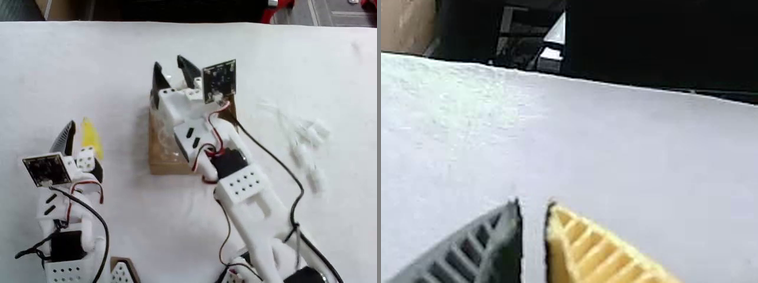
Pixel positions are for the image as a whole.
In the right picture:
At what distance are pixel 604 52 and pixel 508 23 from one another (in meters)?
1.181

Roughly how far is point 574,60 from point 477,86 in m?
0.225

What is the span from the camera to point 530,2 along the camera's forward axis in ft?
6.031

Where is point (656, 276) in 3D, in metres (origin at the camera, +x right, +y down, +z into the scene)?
(0.014, 0.022, 0.106)

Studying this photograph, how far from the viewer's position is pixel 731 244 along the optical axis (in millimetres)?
379

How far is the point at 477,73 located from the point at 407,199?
158 mm

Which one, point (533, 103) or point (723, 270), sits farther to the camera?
point (533, 103)

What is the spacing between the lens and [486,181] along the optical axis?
0.402 metres

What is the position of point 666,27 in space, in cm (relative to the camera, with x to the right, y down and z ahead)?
(10.0, -11.7, 65.6)

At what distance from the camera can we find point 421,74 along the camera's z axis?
1.645 ft

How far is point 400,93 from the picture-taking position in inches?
18.67

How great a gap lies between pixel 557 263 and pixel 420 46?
1.408 metres

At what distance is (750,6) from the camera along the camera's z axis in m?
0.623

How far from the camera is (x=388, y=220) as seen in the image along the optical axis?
367 mm

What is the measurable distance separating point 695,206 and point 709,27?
296mm

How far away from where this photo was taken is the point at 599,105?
488mm

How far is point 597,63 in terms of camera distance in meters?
0.695

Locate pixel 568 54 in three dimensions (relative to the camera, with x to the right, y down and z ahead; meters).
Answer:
(-0.001, -0.094, 0.697)

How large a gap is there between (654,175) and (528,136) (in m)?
0.090
